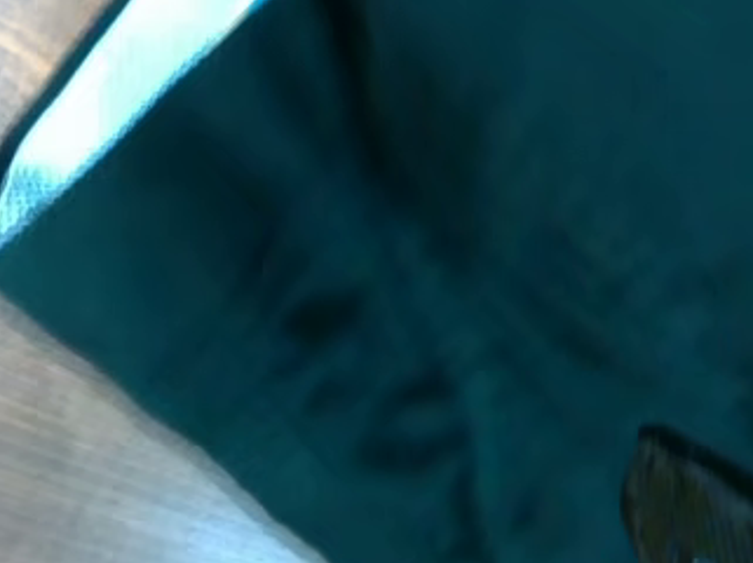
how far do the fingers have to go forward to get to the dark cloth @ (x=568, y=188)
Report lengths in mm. 91 mm
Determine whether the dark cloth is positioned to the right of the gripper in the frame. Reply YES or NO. YES
